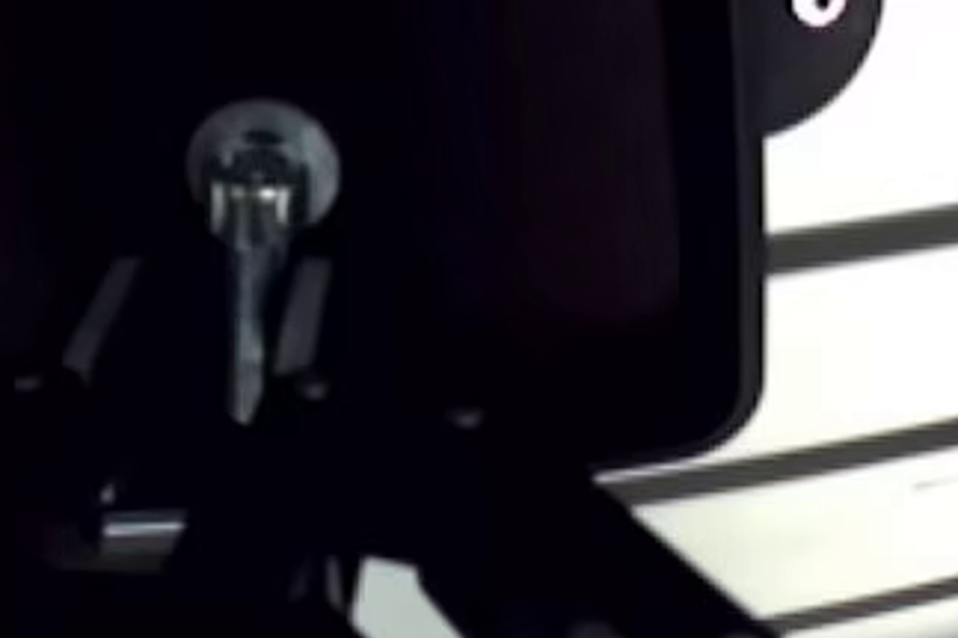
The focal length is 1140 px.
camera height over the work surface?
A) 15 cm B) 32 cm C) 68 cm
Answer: A)
